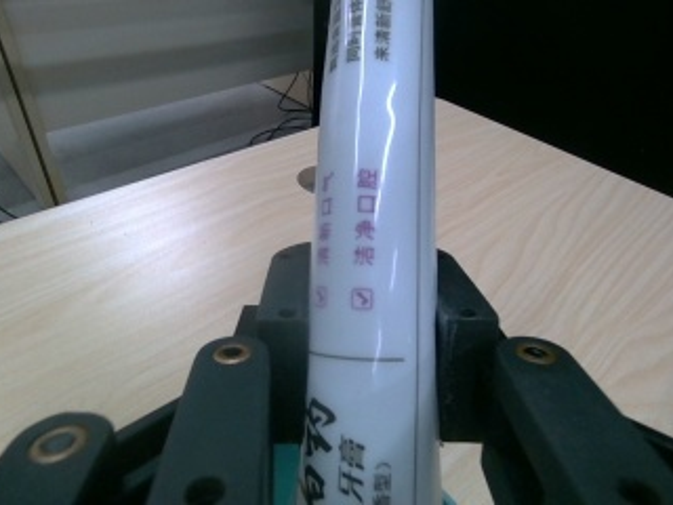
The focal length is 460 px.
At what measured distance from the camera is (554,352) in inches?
2.90

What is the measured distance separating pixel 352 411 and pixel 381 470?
0.010 m

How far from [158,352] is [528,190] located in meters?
0.344

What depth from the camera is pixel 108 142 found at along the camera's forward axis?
1.655 metres

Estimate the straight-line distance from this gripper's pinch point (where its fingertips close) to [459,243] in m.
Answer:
0.254

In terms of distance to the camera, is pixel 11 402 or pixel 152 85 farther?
pixel 152 85

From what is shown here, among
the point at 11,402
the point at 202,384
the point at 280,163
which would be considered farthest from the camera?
the point at 280,163

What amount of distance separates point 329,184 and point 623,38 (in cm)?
75.9

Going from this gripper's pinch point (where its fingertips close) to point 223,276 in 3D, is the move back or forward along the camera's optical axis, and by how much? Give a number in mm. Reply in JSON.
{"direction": "forward", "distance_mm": 182}

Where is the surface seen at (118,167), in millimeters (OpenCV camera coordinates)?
(-753, -294, 1540)

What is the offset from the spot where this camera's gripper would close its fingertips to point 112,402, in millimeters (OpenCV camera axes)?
(-115, 67, 106)

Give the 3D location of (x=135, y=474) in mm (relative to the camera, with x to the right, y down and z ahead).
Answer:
(-28, 31, 62)

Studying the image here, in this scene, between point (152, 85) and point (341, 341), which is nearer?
point (341, 341)

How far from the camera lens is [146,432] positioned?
0.214 ft

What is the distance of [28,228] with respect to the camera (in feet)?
1.018

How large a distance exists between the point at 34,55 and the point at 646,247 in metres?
1.334

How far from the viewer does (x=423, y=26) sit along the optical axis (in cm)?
8.2

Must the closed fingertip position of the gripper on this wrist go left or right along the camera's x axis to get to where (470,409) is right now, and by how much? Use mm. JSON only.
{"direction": "right", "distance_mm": 19}

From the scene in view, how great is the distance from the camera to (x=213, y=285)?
0.945 ft

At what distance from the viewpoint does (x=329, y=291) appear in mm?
78

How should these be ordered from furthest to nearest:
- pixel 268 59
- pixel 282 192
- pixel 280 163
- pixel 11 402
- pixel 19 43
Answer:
1. pixel 268 59
2. pixel 19 43
3. pixel 280 163
4. pixel 282 192
5. pixel 11 402

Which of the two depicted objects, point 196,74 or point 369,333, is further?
point 196,74

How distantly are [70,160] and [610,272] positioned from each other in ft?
5.458

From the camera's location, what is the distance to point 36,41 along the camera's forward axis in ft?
3.574

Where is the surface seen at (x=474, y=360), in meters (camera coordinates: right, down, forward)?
(0.023, 0.018, 0.079)

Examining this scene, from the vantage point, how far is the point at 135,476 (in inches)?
2.42

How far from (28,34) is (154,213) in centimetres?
108.0
